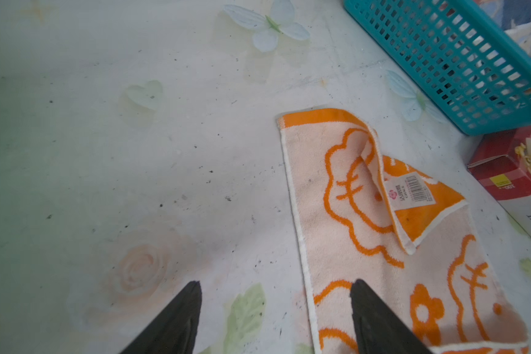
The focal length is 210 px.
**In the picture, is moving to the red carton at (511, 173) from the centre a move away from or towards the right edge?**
towards

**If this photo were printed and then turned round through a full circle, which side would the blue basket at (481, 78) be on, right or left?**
right

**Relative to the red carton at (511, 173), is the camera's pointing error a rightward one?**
no

